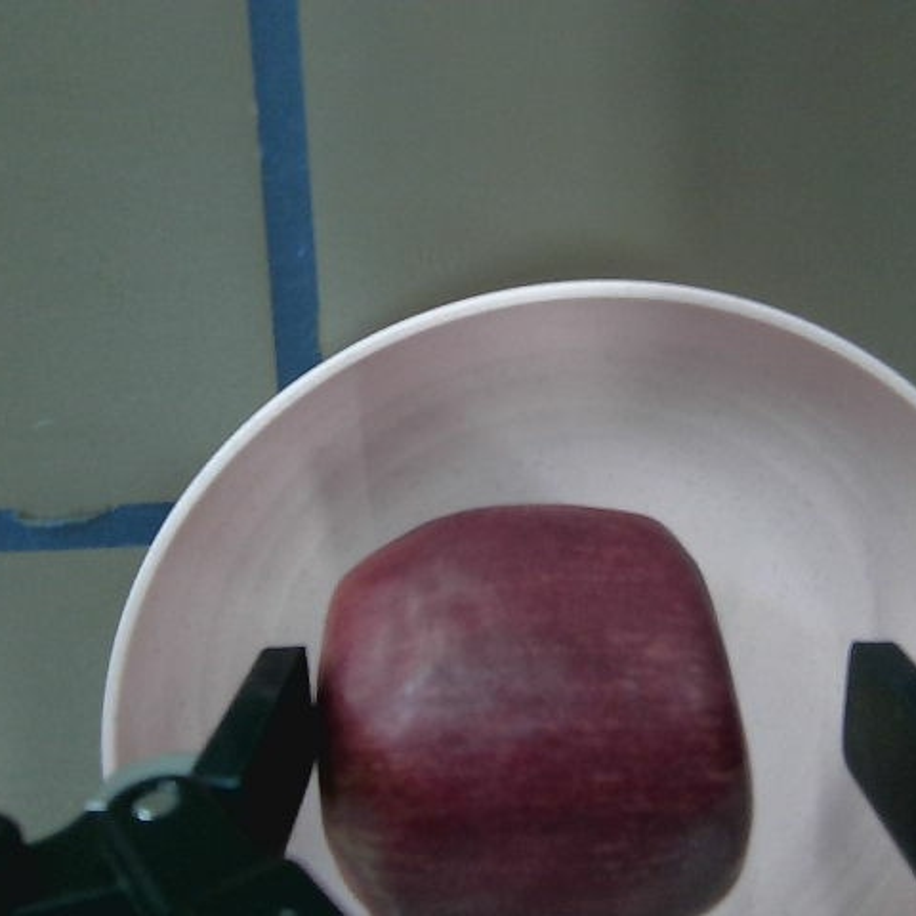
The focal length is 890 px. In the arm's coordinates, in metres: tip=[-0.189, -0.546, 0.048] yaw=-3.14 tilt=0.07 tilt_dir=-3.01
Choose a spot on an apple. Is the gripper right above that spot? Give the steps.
Apple: at (537, 749)
Spot straight below the gripper: (575, 671)
Error right in the picture ≈ -0.010 m
Error up in the picture ≈ 0.005 m (measured in the arm's xy plane; from this camera angle, the point appears below the landing spot)
Picture right, in the arm's axes = (cos(yaw), sin(yaw)) = (cos(-3.14), sin(-3.14)) = (-1.000, -0.002)
Picture up, in the arm's axes = (-sin(yaw), cos(yaw)) = (0.002, -1.000)
Move = error right × picture right + error up × picture up = -0.010 × (-1.000, -0.002) + 0.005 × (0.002, -1.000) = (0.010, -0.005) m
New position = tip + move = (-0.189, -0.546) + (0.010, -0.005) = (-0.179, -0.551) m
Length of the move = √(0.010² + (-0.005)²) = 0.011 m
Lined up (within 0.02 m)? 0.011 < 0.02, so yes
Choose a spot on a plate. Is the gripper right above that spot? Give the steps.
Plate: at (836, 514)
Spot straight below the gripper: (575, 671)
Error right in the picture ≈ 0.060 m
Error up in the picture ≈ 0.018 m
Picture right, in the arm's axes = (cos(yaw), sin(yaw)) = (cos(-3.14), sin(-3.14)) = (-1.000, -0.002)
Picture up, in the arm's axes = (-sin(yaw), cos(yaw)) = (0.002, -1.000)
Move = error right × picture right + error up × picture up = 0.060 × (-1.000, -0.002) + 0.018 × (0.002, -1.000) = (-0.060, -0.018) m
New position = tip + move = (-0.189, -0.546) + (-0.060, -0.018) = (-0.249, -0.564) m
Length of the move = √((-0.060)² + (-0.018)²) = 0.063 m
Lined up (within 0.02 m)? 0.063 ≥ 0.02, so no
